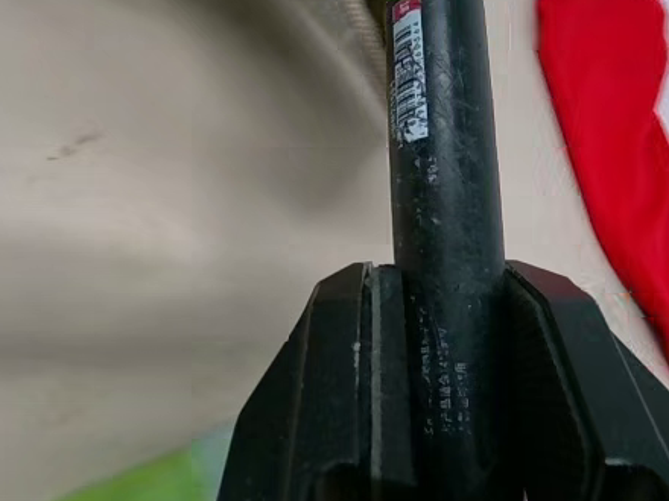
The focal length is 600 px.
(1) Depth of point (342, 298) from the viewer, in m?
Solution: approximately 0.078 metres
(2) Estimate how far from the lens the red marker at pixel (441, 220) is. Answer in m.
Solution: approximately 0.086 metres
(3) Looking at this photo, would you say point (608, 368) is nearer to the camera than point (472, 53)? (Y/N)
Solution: Y
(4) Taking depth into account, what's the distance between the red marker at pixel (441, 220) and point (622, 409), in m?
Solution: approximately 0.036 metres
